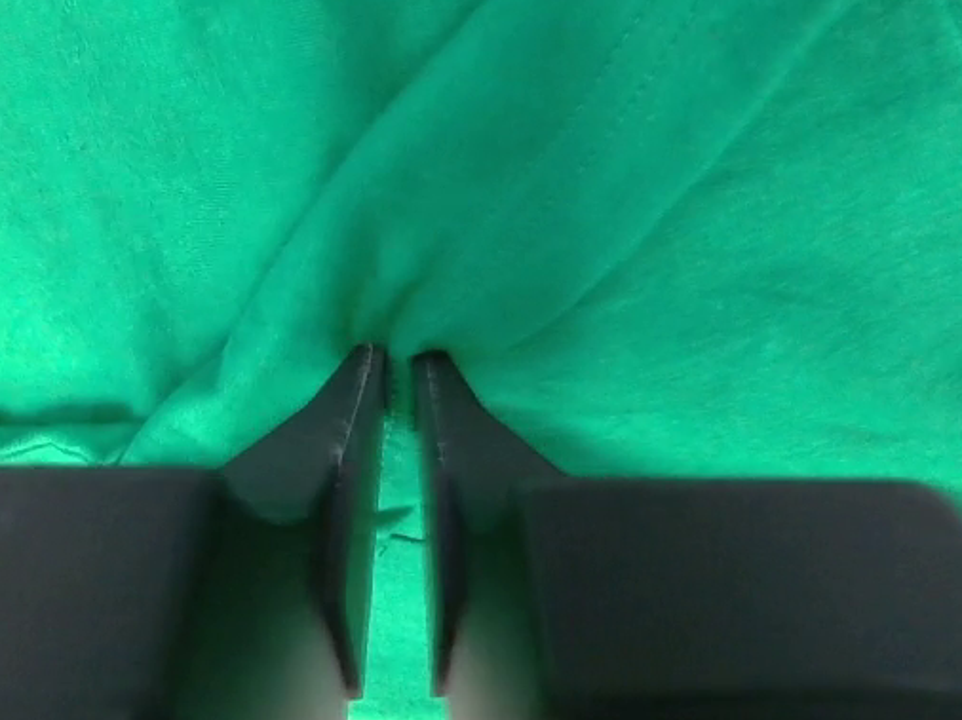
I need to line up with the cloth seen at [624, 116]. How far sideways? Reply in plain English.
Probably 0.035 m right.
If we only count the gripper's forward direction, how far is the cloth from the fingertips? Reply in plain English.
About 0.008 m along the axis.
